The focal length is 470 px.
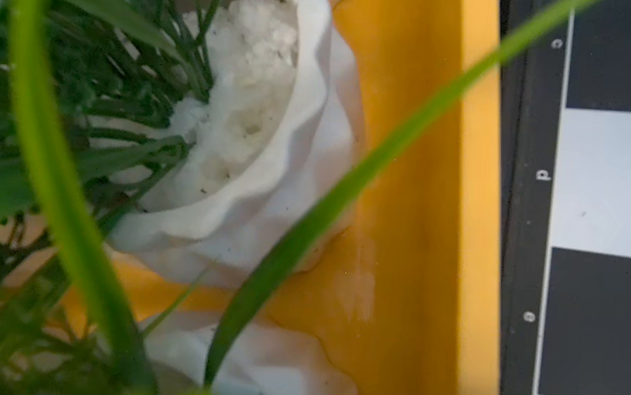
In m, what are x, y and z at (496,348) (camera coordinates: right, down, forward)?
(0.035, 0.028, 0.092)

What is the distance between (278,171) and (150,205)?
0.126ft

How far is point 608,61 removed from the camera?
13.5 cm

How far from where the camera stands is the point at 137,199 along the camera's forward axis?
0.367 ft

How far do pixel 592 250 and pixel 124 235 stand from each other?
4.64 inches

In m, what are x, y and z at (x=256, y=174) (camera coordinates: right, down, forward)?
(-0.013, -0.004, 0.100)

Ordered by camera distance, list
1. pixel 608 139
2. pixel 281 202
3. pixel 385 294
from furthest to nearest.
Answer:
1. pixel 385 294
2. pixel 608 139
3. pixel 281 202

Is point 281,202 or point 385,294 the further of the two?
point 385,294

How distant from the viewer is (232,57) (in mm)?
123

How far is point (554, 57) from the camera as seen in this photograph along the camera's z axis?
0.138 m

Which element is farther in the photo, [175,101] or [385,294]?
[385,294]

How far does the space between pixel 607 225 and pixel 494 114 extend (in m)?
0.050

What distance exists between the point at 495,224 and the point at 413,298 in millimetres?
60

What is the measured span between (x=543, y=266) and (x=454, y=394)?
50 millimetres

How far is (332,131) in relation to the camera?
11.5 centimetres

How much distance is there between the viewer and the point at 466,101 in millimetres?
104

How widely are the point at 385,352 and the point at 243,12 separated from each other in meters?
0.105

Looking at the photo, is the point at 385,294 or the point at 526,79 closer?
the point at 526,79

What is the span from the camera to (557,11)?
5.46 inches

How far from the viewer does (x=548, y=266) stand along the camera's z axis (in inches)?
4.96

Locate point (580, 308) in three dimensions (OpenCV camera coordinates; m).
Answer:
(0.067, 0.027, 0.122)

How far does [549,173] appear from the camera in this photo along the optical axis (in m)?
0.131

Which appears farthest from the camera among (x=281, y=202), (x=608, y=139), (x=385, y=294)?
(x=385, y=294)
